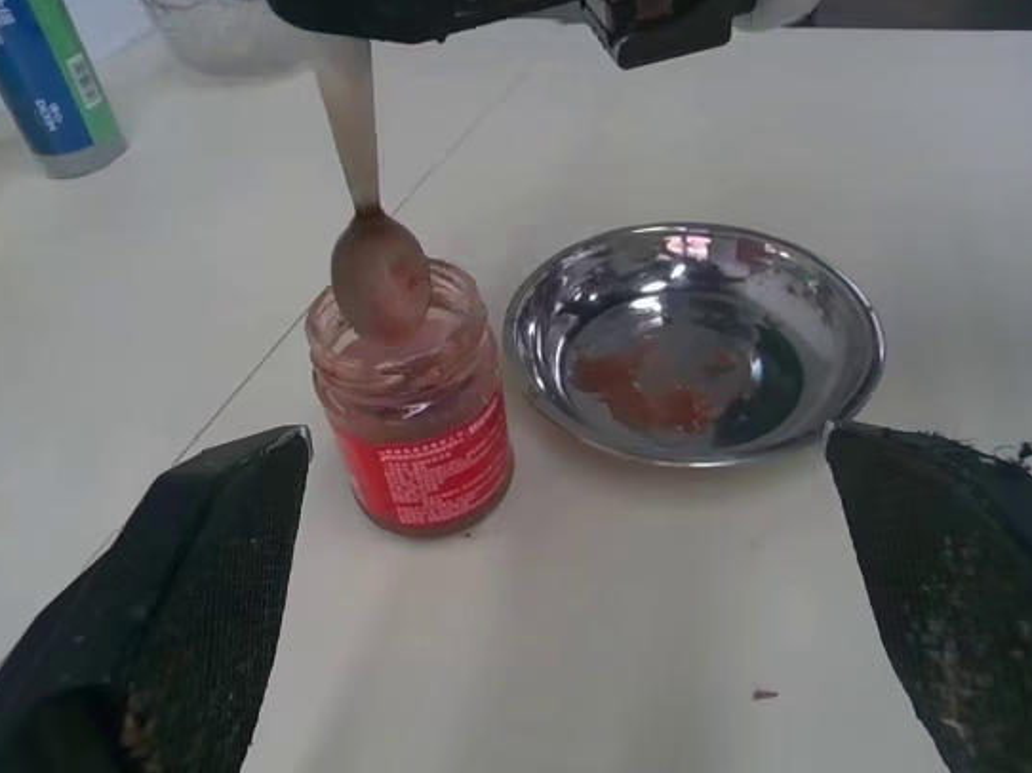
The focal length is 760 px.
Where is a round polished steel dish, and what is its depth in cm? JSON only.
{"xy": [673, 343], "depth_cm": 31.5}
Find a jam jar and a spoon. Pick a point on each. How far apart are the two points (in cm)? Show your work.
Jam jar: pixel (416, 414), depth ≈ 21.8 cm
Spoon: pixel (377, 267), depth ≈ 20.2 cm
Offset across the image ≈ 4.1 cm
Depth offset = 21.8 − 20.2 = 1.6 cm
Straight-line distance = √(offset across the image² + depth offset²) = √(4.1² + 1.6²) = 4.4 cm
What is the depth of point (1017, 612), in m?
0.065
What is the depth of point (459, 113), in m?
0.513
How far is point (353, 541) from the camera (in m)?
0.261
